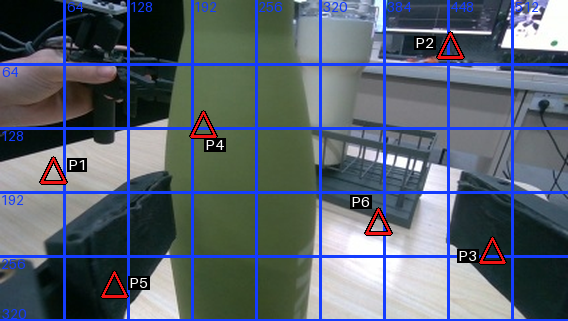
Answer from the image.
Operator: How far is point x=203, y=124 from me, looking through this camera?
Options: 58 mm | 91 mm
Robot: 91 mm
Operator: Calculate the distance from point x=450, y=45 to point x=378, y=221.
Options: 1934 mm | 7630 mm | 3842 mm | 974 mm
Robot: 1934 mm
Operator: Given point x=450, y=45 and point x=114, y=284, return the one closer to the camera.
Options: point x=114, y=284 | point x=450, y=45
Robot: point x=114, y=284
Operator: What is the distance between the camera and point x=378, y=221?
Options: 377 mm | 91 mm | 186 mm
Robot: 377 mm
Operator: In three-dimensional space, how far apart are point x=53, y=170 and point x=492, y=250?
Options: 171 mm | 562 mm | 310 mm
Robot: 562 mm
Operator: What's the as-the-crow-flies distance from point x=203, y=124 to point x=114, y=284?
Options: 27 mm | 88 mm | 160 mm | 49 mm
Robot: 49 mm
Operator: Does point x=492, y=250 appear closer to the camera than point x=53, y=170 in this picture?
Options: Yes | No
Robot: Yes
